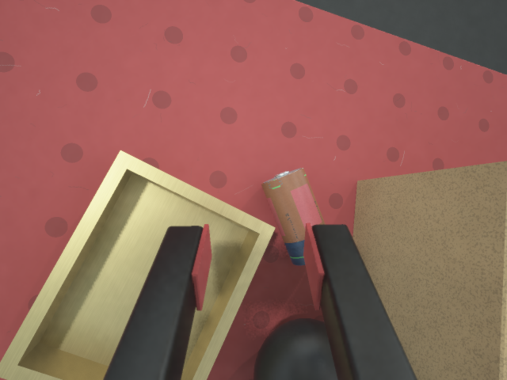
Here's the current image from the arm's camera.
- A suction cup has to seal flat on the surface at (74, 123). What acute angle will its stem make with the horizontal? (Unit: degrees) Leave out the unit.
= 90
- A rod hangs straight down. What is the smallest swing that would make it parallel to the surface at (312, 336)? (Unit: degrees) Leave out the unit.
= 26
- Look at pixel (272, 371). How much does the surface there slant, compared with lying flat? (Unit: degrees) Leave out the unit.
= 66
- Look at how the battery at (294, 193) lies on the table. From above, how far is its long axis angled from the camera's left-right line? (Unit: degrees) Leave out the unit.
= 68
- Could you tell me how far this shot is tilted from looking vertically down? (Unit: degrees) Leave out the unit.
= 16
